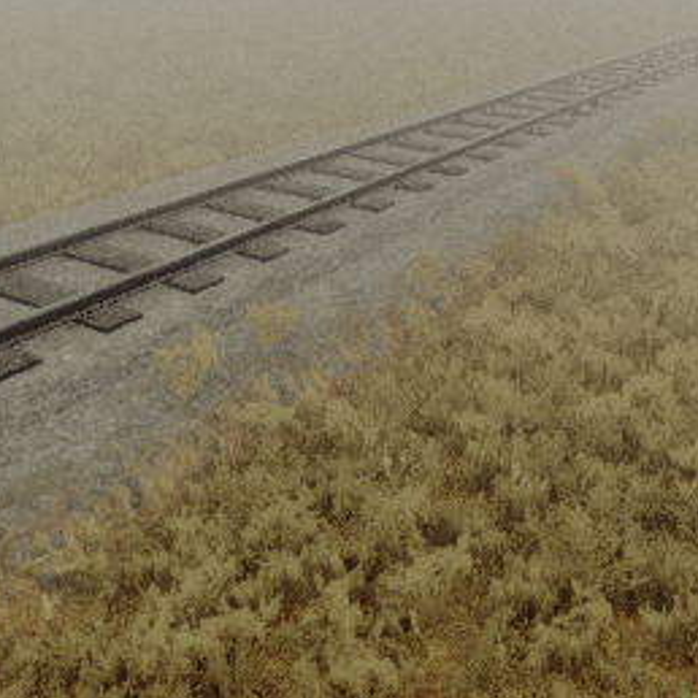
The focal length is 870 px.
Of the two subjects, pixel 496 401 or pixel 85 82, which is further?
pixel 85 82

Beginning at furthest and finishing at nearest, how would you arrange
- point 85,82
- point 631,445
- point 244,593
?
point 85,82 > point 631,445 > point 244,593

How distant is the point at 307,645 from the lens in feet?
18.8

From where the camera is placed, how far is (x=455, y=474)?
24.3 ft

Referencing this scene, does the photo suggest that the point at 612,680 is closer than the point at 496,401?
Yes

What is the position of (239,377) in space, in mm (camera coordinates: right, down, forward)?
(-908, 213, 8030)

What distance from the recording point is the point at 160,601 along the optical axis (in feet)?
18.6

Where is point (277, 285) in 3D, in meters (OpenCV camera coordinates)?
(-0.70, -0.73, 9.59)

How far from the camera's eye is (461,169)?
1322 cm

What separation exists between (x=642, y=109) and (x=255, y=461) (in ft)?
47.5

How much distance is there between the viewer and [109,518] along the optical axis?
664 cm

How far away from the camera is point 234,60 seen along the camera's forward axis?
23469 millimetres

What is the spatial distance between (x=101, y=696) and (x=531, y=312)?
5508 millimetres

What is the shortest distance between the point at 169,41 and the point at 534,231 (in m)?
20.5

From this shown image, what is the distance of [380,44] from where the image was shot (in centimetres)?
2754

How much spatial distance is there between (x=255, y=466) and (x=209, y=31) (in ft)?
89.6

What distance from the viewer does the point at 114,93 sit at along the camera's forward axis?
829 inches

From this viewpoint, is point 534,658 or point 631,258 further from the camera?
point 631,258

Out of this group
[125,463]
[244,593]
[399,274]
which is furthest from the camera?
[399,274]

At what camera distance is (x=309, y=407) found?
25.6 ft

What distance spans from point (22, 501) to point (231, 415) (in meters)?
1.72
